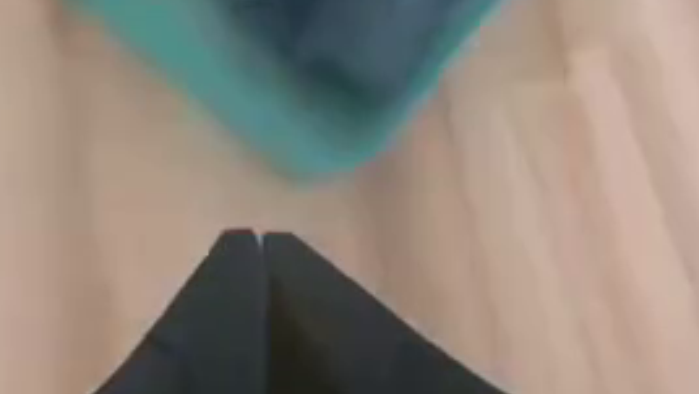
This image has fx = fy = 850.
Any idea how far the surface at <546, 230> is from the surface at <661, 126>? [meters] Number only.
0.080
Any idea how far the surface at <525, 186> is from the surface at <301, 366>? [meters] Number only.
0.333
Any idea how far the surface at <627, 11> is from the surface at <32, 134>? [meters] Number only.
0.292
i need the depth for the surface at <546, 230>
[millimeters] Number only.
400
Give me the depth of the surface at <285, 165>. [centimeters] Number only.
37.7
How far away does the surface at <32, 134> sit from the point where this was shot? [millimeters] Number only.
351
